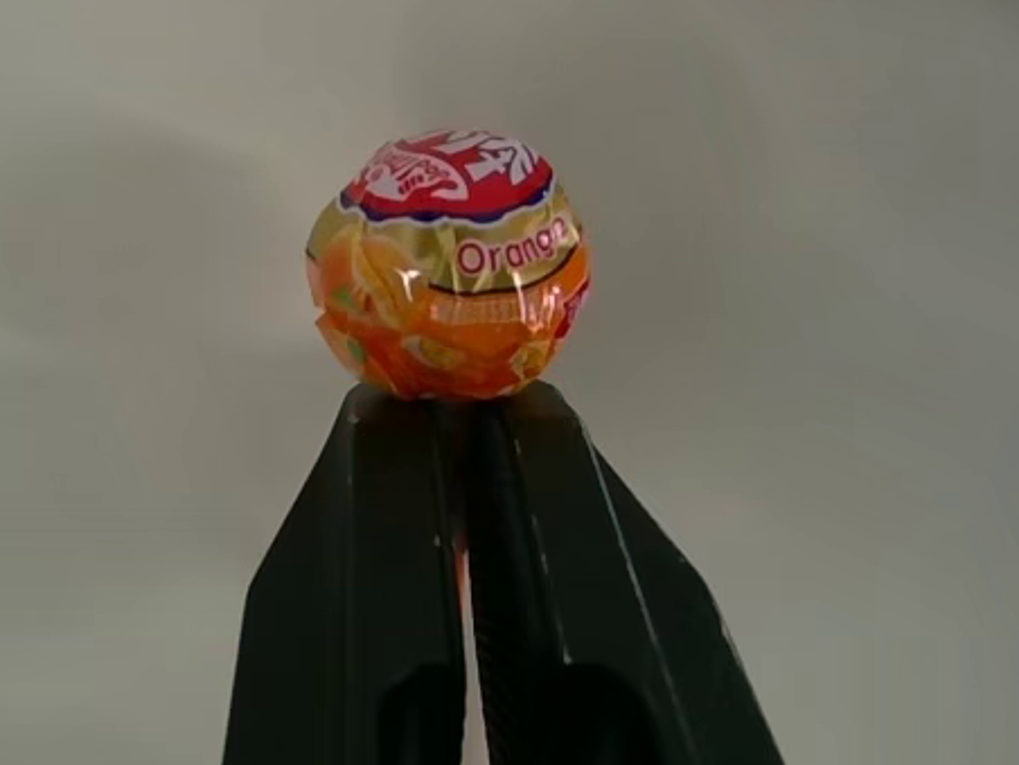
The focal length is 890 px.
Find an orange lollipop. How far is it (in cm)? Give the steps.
Pixel: (449, 269)
Edge pixels: (307, 265), (589, 265)
Span in pixels = 589 - 307 = 282 px
Physical span ≈ 2.7 cm
Distance = focal length × physical span / span in pixels = 890 × 2.7 / 282 = 8.5 cm
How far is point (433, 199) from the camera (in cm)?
8.1
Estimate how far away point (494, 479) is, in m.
0.07
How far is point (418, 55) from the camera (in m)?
0.13
